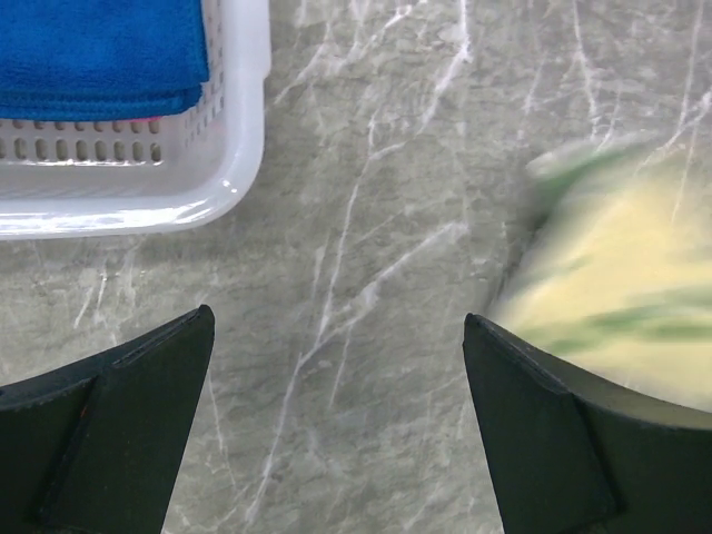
Between the spot at pixel column 419, row 386 and the spot at pixel column 660, row 282, which is at greater depth? spot at pixel column 660, row 282
Find the distance between the spot at pixel column 396, row 274 and the camera. (Unit: cm) No need to be exact. Number only. 31
Which one is closer up, the spot at pixel column 300, row 87 or the spot at pixel column 496, row 511? spot at pixel column 300, row 87
Tell me the distance between the camera and the spot at pixel column 527, row 21. (Unit: cm) No need to be exact. Number only. 34
